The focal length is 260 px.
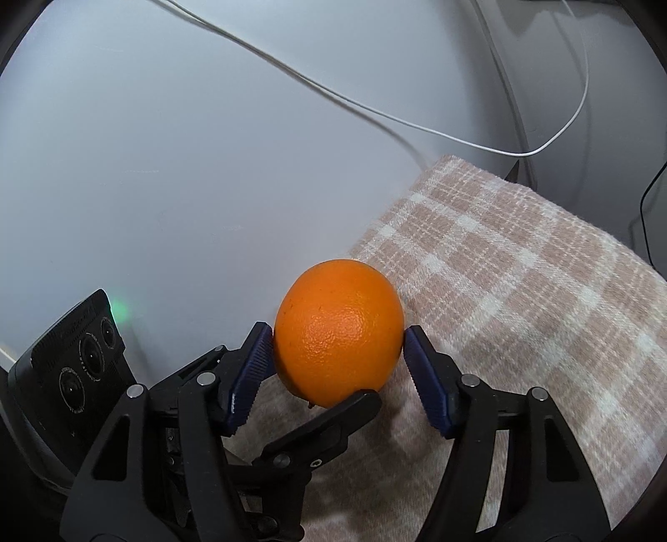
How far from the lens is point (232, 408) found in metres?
0.066

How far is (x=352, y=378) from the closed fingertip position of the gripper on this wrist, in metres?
0.035

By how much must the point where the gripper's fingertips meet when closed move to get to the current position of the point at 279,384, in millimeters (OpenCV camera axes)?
(-46, 60, 57)

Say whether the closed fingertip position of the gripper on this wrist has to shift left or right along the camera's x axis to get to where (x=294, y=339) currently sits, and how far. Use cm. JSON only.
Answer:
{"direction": "left", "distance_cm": 1.8}

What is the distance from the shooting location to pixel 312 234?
19.9 centimetres

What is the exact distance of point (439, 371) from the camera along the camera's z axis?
7.9 cm

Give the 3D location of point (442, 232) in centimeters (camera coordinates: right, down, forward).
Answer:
(7.6, -2.2, 17.0)

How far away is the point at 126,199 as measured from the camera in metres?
0.122

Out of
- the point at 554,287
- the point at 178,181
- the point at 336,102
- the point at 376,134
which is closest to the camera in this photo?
the point at 554,287

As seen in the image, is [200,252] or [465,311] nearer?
[465,311]

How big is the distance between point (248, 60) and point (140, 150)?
8.8cm

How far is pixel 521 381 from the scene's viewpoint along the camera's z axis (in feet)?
0.304

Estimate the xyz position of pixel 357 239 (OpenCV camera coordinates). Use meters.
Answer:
(0.019, -0.021, 0.220)

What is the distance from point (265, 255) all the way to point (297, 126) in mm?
97

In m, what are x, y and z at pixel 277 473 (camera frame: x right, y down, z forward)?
(-0.021, 0.074, 0.067)

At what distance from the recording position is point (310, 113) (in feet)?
0.501

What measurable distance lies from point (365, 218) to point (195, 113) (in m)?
0.155

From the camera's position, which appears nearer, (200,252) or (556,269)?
(556,269)

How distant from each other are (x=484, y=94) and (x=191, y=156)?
0.965ft

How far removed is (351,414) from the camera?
3.47 inches

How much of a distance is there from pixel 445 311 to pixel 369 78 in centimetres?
17.3

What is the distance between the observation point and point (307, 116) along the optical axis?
0.153 metres

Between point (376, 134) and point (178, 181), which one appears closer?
point (178, 181)

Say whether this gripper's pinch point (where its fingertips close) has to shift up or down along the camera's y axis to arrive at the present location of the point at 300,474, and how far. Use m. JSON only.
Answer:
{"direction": "down", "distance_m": 0.042}

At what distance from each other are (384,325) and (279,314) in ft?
0.154

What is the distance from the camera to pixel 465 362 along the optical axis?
0.118m

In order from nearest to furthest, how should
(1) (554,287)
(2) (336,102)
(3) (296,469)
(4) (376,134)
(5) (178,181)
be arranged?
(3) (296,469)
(1) (554,287)
(5) (178,181)
(2) (336,102)
(4) (376,134)
